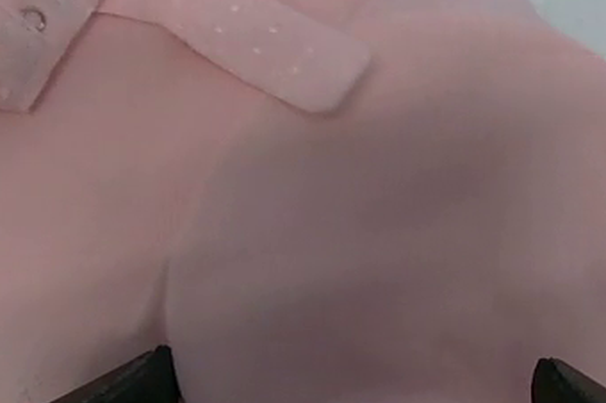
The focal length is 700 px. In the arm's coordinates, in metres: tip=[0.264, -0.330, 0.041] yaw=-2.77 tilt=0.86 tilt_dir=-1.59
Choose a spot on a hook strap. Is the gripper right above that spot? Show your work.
Hook strap: pixel (29, 6)
Where the gripper would land: (328, 356)
Gap right in the picture: about -0.061 m
Gap up in the picture: about 0.073 m
Picture right, in the arm's axes = (cos(yaw), sin(yaw)) = (cos(-2.77), sin(-2.77)) = (-0.932, -0.363)
Picture up, in the arm's axes = (-sin(yaw), cos(yaw)) = (0.363, -0.932)
Move = gap right * picture right + gap up * picture up = -0.061 * (-0.932, -0.363) + 0.073 * (0.363, -0.932) = (0.083, -0.046) m
Goal = tip + move = (0.264, -0.330) + (0.083, -0.046) = (0.347, -0.376) m
Distance to move = sqrt(0.083^2 + (-0.046)^2) = 0.095 m
Lined up (within 0.02 m)? 0.095 >= 0.02, so no
